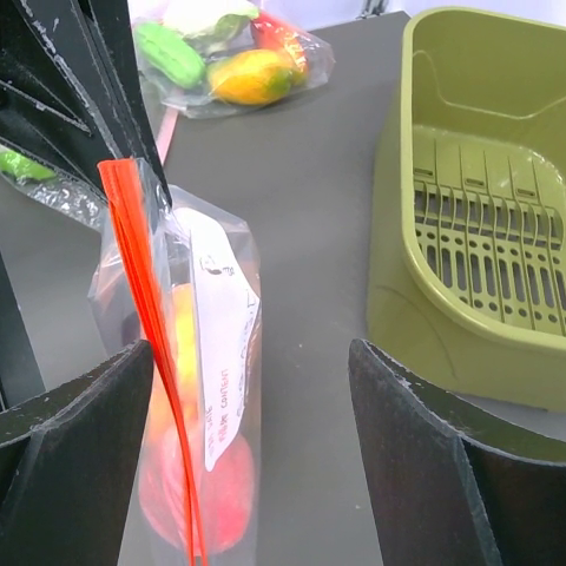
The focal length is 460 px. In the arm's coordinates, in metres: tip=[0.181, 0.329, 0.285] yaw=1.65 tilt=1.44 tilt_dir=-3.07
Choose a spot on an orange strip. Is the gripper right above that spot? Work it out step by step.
Orange strip: pixel (122, 182)
Spot straight below the gripper: (214, 490)
Error right in the image ~ -0.043 m
Error up in the image ~ 0.038 m
Image right, in the arm's axes = (cos(yaw), sin(yaw)) = (cos(1.65), sin(1.65)) = (-0.079, 0.997)
Image up, in the arm's axes = (-sin(yaw), cos(yaw)) = (-0.997, -0.079)
Move = error right * image right + error up * image up = -0.043 * (-0.079, 0.997) + 0.038 * (-0.997, -0.079) = (-0.034, -0.046) m
Goal = tip + move = (0.181, 0.329) + (-0.034, -0.046) = (0.147, 0.283) m
Distance to move = sqrt((-0.034)**2 + (-0.046)**2) = 0.057 m
Lined up (within 0.02 m)? 0.057 >= 0.02, so no
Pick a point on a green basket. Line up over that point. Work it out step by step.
Green basket: pixel (504, 262)
Spot straight below the gripper: (214, 490)
Error right in the image ~ 0.301 m
Error up in the image ~ 0.231 m
Image right, in the arm's axes = (cos(yaw), sin(yaw)) = (cos(1.65), sin(1.65)) = (-0.079, 0.997)
Image up, in the arm's axes = (-sin(yaw), cos(yaw)) = (-0.997, -0.079)
Move = error right * image right + error up * image up = 0.301 * (-0.079, 0.997) + 0.231 * (-0.997, -0.079) = (-0.254, 0.282) m
Goal = tip + move = (0.181, 0.329) + (-0.254, 0.282) = (-0.073, 0.611) m
Distance to move = sqrt((-0.254)**2 + 0.282**2) = 0.380 m
Already lined up (within 0.02 m)? 0.380 >= 0.02, so no
